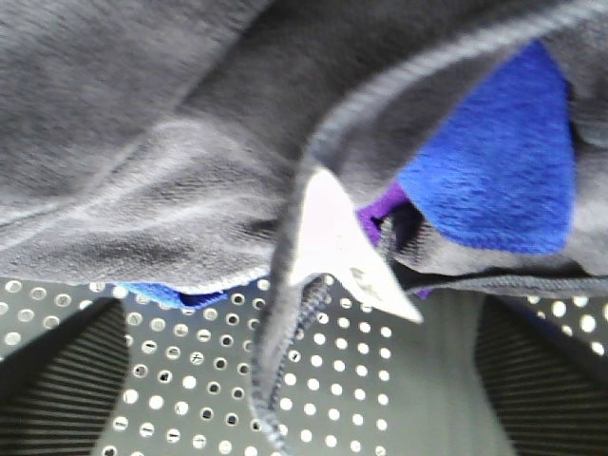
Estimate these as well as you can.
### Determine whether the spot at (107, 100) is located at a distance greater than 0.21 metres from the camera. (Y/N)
N

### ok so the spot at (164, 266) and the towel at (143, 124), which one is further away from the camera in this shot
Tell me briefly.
That would be the spot at (164, 266).

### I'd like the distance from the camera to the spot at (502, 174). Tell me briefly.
Looks like 0.124 metres.

